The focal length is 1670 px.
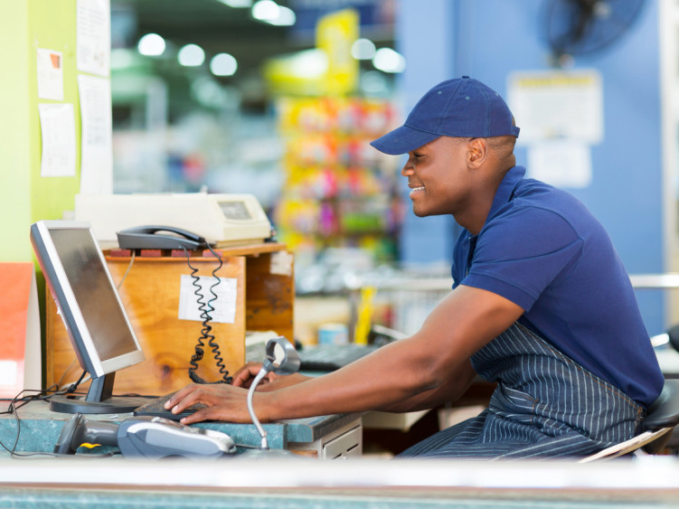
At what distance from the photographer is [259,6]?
63.3 feet

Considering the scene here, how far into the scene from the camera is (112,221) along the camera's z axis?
194 inches

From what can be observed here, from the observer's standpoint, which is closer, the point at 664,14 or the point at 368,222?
the point at 664,14

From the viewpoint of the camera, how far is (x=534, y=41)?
1205cm

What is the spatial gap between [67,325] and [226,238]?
3.21ft

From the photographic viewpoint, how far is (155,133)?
26.6 meters

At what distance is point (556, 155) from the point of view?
470 inches

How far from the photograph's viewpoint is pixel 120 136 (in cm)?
2636

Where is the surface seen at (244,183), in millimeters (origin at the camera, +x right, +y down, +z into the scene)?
(-1320, -980, 23272)

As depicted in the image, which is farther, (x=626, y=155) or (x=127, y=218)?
(x=626, y=155)

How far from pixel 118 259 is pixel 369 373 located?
4.05 ft

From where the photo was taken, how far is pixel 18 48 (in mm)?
4860

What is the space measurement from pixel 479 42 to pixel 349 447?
8170 millimetres

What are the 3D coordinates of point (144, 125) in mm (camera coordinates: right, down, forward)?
(-3447, -2282, 29562)

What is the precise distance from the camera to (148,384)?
15.1 feet

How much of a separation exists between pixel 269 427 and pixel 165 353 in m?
1.01

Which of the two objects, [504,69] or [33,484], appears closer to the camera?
[33,484]

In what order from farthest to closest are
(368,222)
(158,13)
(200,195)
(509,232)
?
(158,13), (368,222), (200,195), (509,232)

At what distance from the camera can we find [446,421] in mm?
6432

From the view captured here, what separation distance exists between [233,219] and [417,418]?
1160 millimetres

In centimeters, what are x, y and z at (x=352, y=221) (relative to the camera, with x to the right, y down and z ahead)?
(11, -29, 1496)

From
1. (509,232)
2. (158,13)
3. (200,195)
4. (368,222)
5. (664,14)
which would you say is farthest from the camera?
(158,13)

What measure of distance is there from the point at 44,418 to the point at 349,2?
11260 millimetres
